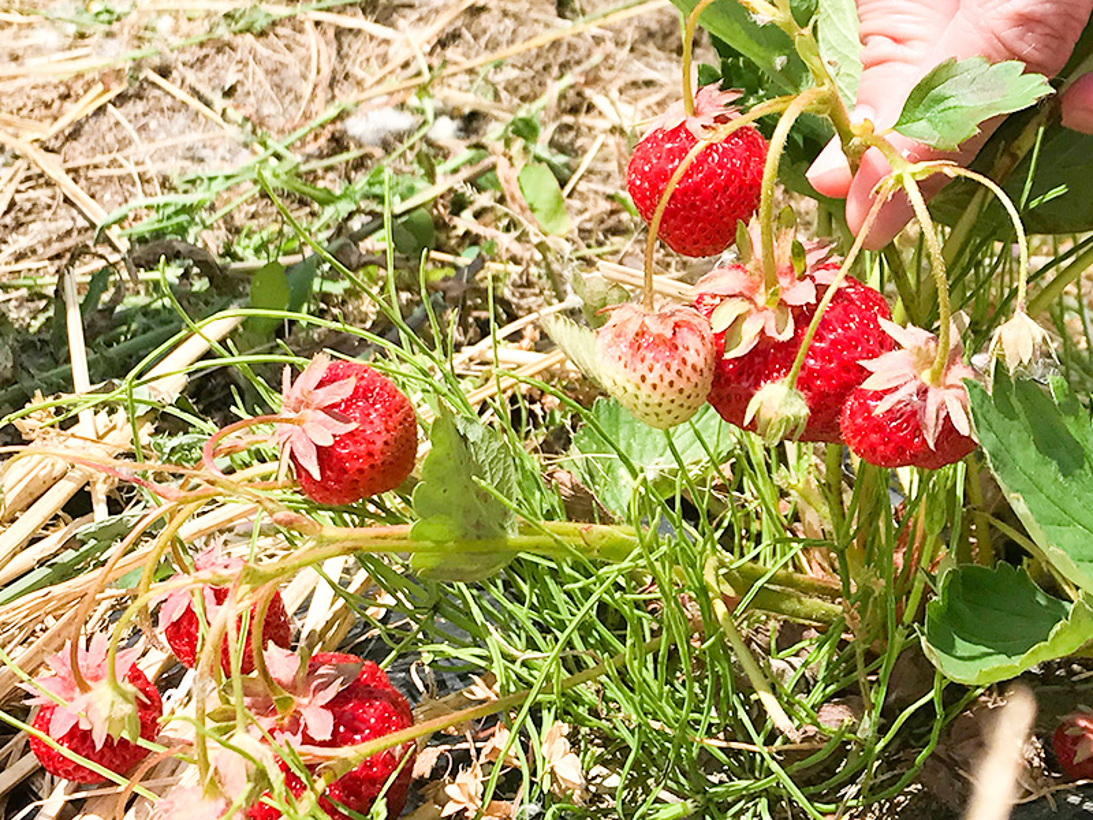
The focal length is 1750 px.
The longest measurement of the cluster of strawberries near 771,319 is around 88 millimetres.
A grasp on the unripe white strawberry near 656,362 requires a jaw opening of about 25 millimetres.
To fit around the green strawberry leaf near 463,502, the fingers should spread 22 millimetres.
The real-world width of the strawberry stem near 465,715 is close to 3 millimetres.
